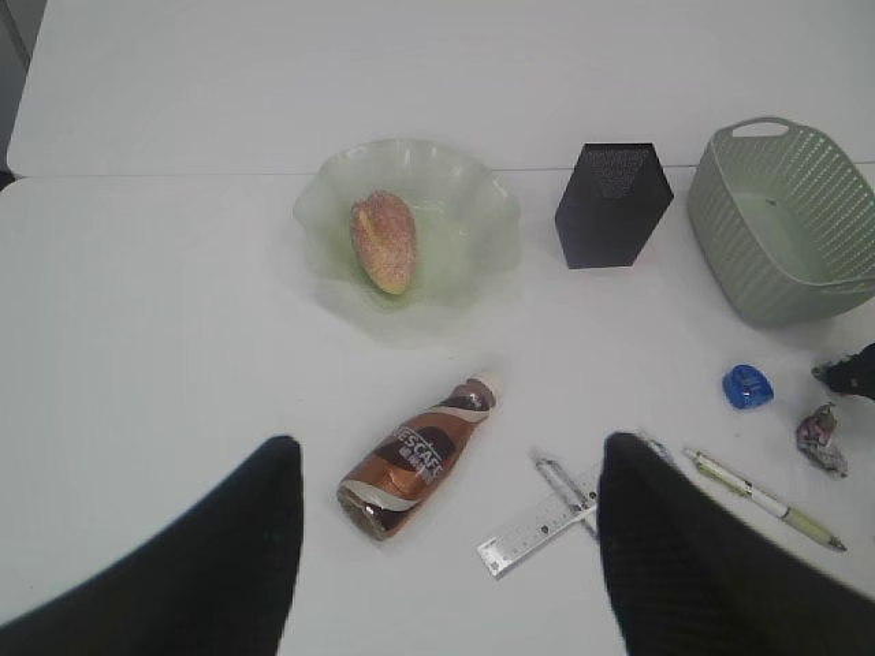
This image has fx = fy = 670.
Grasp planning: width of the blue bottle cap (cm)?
3.9 centimeters
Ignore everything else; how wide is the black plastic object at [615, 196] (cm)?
11.2 centimeters
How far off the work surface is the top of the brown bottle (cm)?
5.9 centimeters
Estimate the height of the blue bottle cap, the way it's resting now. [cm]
2.0 centimeters
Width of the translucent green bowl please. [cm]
21.2 centimeters
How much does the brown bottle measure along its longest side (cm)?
16.5 centimeters
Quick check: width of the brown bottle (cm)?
5.2 centimeters
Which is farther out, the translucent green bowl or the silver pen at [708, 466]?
The translucent green bowl
